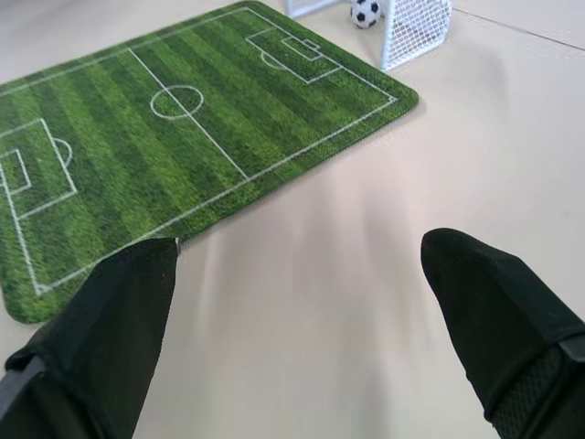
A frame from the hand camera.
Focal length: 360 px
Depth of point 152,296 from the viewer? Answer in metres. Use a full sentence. The z-distance from the camera to point 152,296 is 0.079 metres.
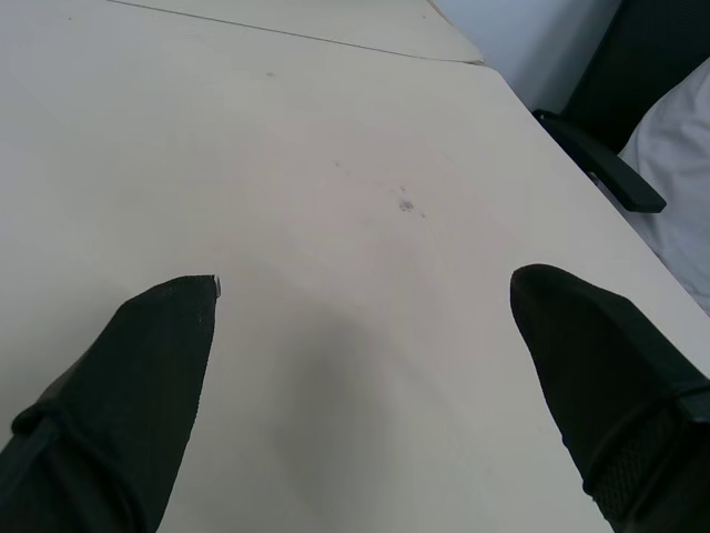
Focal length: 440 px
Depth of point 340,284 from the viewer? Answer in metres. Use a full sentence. The z-distance from the camera to point 340,284 is 0.152 metres.
